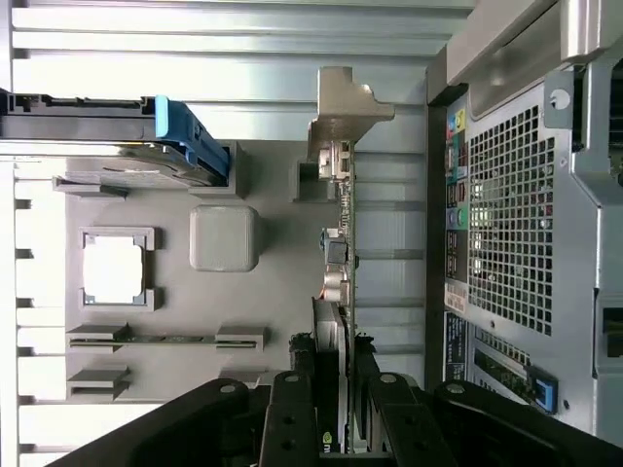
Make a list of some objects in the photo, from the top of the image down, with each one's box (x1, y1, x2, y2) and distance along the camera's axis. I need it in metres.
1. silver computer case: [446, 1, 623, 446], 0.178 m
2. grey plastic box: [190, 205, 260, 272], 0.163 m

